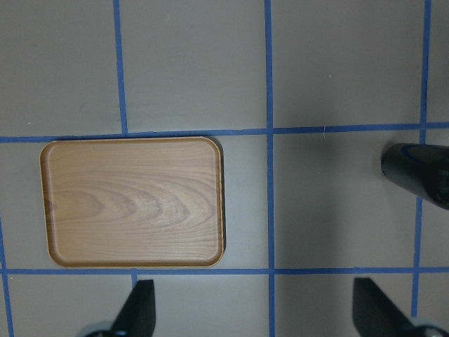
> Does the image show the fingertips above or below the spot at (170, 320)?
In the image, the fingertips are above the spot at (170, 320).
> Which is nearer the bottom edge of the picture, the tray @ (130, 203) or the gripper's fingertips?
The gripper's fingertips are closer to the bottom edge than the tray @ (130, 203).
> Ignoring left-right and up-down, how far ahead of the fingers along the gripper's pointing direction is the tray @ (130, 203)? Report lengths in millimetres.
That'd be 394 mm.
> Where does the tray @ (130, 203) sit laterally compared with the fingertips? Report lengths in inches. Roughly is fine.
It's 7 in left.
